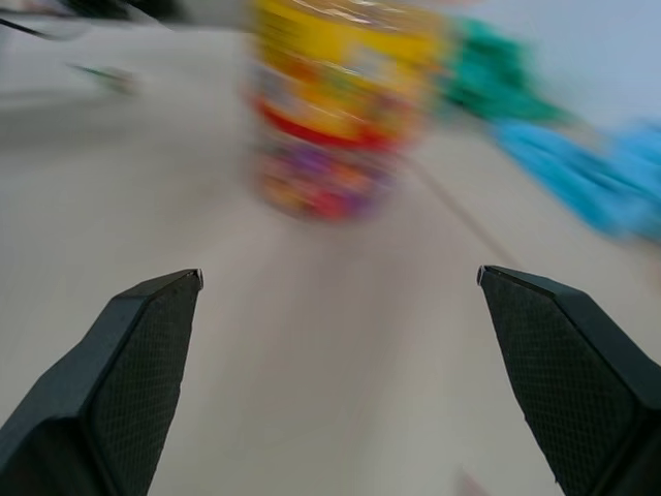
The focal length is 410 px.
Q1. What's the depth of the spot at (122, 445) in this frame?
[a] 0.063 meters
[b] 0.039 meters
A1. a

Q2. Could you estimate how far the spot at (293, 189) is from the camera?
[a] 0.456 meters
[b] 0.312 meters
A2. b

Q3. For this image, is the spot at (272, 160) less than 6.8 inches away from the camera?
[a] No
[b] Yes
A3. a

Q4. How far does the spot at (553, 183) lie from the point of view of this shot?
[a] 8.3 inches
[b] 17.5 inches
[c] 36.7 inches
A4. b

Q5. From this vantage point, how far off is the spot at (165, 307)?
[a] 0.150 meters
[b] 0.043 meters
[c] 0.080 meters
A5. c

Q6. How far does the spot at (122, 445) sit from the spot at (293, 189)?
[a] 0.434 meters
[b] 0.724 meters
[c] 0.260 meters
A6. c

